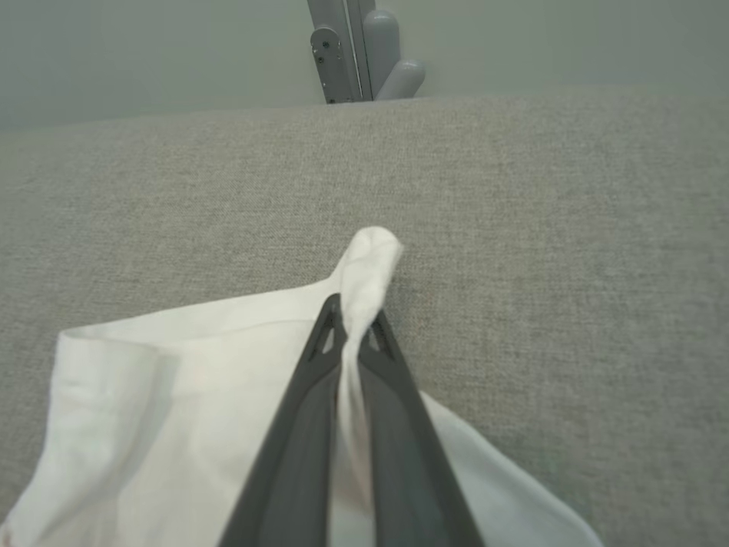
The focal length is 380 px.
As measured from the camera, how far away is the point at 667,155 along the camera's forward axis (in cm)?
14.6

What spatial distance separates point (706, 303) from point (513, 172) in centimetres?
7.3

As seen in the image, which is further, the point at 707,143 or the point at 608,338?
the point at 707,143

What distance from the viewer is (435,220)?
140mm

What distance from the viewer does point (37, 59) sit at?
47.7 cm

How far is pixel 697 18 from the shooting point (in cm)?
39.0

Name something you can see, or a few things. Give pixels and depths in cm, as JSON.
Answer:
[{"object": "white sleeve", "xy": [167, 396], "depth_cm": 11.3}]

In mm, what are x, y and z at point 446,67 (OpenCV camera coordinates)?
(101, -254, 472)

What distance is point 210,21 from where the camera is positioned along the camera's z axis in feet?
1.402

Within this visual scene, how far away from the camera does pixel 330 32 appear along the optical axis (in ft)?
1.435

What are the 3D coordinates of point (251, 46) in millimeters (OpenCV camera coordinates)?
(-139, -281, 454)

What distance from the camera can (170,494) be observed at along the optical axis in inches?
3.90

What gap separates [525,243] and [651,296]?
0.126 ft

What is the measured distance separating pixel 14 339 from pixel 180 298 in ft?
0.223

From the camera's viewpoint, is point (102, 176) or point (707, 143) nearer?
point (707, 143)

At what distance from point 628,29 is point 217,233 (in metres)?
0.494

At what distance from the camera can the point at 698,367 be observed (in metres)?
0.106

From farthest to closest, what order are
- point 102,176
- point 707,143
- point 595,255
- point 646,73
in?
point 646,73 → point 102,176 → point 707,143 → point 595,255
